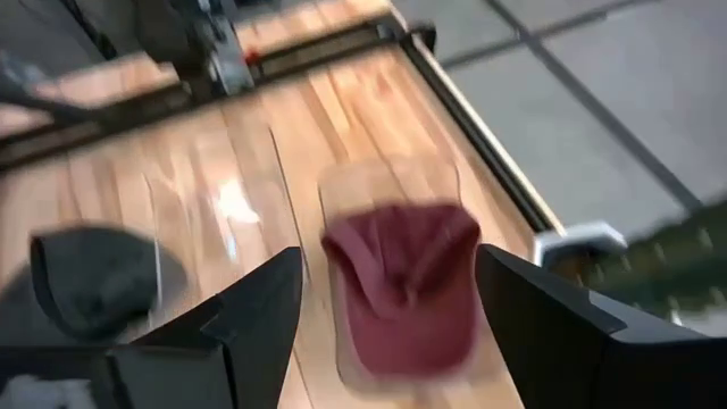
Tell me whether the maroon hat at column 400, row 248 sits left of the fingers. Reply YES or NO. NO.
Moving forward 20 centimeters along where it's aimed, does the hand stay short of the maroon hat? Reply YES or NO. YES.
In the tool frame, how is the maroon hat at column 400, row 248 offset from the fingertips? Right 3.8 centimeters, down 16.2 centimeters, forward 32.4 centimeters.
